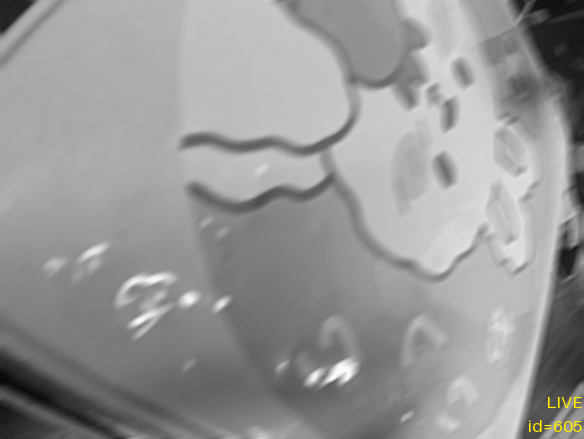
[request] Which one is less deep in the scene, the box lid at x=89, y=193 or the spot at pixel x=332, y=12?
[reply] box lid at x=89, y=193
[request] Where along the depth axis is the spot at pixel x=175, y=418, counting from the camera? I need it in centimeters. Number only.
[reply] 7.2
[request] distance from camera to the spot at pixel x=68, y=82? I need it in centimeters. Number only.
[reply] 6.5
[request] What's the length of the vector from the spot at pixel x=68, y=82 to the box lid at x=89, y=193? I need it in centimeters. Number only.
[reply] 1.6
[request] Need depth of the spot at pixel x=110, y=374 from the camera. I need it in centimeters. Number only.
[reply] 6.7
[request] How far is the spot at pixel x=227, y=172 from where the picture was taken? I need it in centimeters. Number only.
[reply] 8.0
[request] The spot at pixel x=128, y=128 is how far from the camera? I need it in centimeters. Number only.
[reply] 7.1
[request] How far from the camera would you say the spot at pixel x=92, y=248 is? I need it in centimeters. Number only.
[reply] 6.7
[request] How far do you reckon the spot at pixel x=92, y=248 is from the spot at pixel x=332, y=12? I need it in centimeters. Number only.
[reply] 6.8
